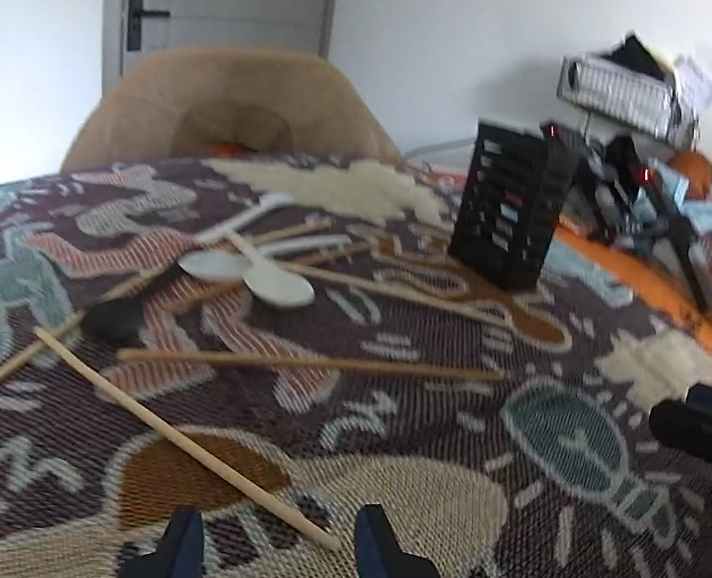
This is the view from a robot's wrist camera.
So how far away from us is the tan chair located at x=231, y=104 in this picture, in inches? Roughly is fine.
30
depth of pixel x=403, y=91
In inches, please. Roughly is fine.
57
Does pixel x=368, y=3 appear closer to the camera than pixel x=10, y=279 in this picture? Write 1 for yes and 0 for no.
0
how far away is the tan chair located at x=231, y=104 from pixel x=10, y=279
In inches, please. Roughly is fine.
24
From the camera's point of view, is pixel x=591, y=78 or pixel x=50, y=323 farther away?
pixel x=591, y=78
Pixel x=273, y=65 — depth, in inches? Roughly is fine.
31
